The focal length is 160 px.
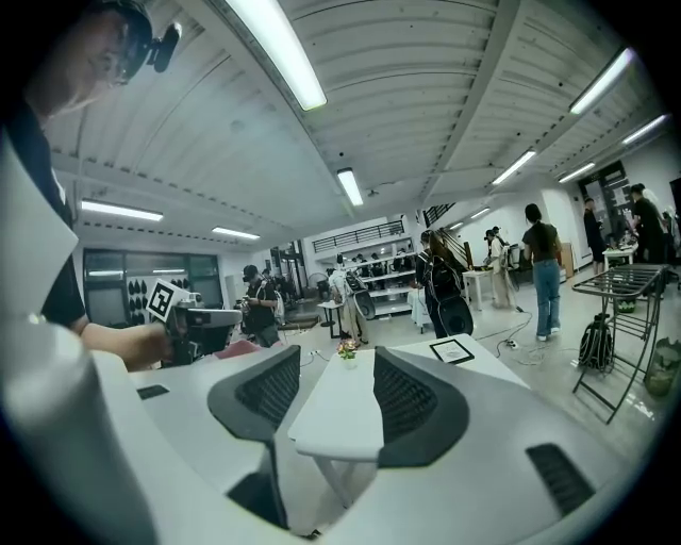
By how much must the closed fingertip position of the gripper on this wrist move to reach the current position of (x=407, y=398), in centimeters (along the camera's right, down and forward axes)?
(3.6, 0.0, -4.7)

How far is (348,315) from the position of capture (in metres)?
2.82

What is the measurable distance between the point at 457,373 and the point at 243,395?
9.0 centimetres

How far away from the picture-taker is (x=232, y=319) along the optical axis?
0.874 ft

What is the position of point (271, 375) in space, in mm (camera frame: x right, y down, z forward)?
(-35, 48, 70)

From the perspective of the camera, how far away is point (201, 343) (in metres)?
0.26

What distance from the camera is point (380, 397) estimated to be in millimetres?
82

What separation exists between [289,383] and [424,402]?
0.246 feet

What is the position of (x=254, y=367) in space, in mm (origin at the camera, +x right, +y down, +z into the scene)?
(-40, 41, 64)

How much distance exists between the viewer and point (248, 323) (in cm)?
206.9

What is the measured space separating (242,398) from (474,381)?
9.3 cm

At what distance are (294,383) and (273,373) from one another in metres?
0.03

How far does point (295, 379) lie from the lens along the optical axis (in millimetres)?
93

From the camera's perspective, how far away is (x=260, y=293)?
82.09 inches

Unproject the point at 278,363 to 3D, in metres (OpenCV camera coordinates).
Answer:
(-0.033, 0.044, 0.076)

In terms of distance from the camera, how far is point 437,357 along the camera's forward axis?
62.4 centimetres

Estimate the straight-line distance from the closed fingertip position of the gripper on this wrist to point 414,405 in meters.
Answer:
0.06

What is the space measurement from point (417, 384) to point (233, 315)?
0.32 metres

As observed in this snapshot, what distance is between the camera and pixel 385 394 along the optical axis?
77mm

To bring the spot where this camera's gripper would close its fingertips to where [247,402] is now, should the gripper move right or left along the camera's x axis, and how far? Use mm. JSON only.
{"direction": "left", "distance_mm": 34}
